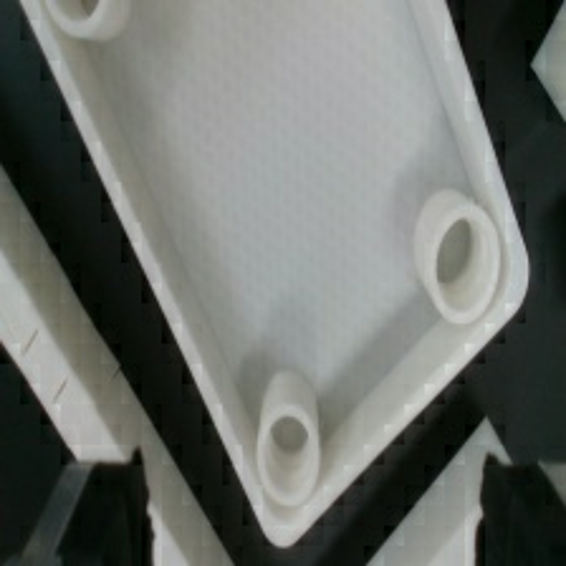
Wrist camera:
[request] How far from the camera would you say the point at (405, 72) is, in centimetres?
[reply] 20.2 cm
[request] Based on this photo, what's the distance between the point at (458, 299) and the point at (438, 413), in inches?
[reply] 2.0 in
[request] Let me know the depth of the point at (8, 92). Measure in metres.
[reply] 0.211 m
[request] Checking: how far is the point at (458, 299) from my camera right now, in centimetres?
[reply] 19.9 cm
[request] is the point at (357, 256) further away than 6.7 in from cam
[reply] yep
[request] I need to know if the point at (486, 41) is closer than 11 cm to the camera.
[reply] nope
